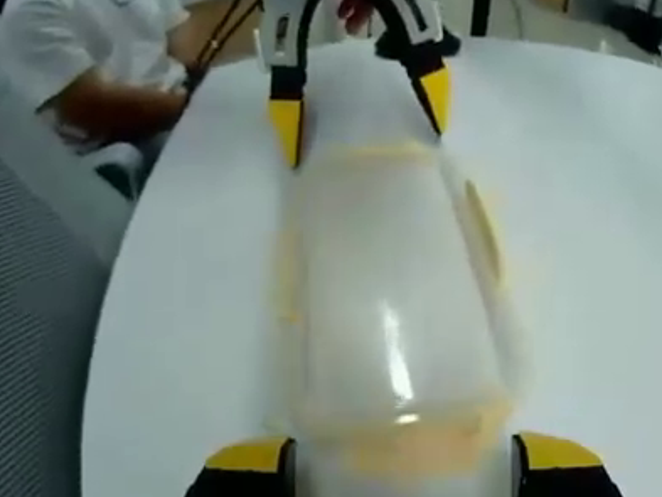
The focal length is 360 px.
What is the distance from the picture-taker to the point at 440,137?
258 mm

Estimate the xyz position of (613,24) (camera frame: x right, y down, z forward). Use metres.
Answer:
(3.093, -2.766, 2.559)

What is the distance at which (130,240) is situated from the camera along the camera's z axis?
24.2cm

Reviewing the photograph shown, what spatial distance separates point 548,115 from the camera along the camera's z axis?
0.269 metres

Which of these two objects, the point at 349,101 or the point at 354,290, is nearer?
the point at 354,290

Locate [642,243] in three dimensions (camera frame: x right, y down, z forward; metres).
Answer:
(0.203, -0.007, 0.170)

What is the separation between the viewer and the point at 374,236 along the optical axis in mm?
204

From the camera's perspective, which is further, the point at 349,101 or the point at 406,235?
the point at 349,101

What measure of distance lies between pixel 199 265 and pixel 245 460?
0.483 feet

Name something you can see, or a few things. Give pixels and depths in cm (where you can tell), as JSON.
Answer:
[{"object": "white shirt", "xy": [91, 22]}, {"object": "container", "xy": [395, 309], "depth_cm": 17.4}]

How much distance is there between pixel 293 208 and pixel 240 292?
0.066 m

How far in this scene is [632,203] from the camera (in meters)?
0.192

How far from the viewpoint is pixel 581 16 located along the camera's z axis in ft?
8.934

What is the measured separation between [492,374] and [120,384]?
20.1 cm

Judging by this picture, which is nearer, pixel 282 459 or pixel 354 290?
pixel 282 459

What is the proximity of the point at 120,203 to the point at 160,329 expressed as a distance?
0.132 m

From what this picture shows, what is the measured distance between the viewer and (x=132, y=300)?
0.206 m

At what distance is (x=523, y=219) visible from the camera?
196mm
